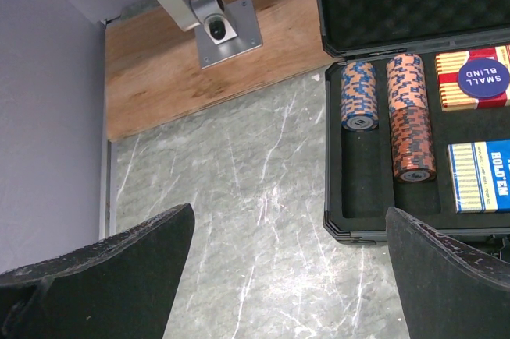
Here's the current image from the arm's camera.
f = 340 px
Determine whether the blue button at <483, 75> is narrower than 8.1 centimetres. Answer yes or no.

yes

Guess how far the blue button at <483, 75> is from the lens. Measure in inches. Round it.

approx. 13 inches

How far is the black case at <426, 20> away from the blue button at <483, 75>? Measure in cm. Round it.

approx. 10 centimetres

